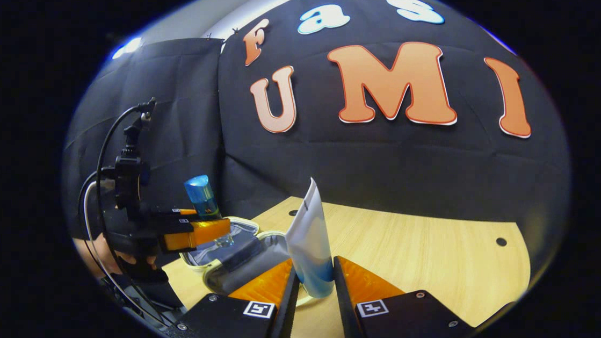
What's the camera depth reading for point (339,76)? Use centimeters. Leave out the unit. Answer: 46.7
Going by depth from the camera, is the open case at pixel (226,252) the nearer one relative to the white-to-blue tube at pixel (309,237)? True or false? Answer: False
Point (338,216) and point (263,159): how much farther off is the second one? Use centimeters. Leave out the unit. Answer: 22.2
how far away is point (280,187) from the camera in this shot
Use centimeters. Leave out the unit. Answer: 87.0
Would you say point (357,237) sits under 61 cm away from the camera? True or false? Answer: True
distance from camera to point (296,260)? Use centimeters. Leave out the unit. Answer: 9.6
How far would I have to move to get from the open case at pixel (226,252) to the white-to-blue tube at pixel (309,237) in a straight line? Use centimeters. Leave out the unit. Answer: 43.7
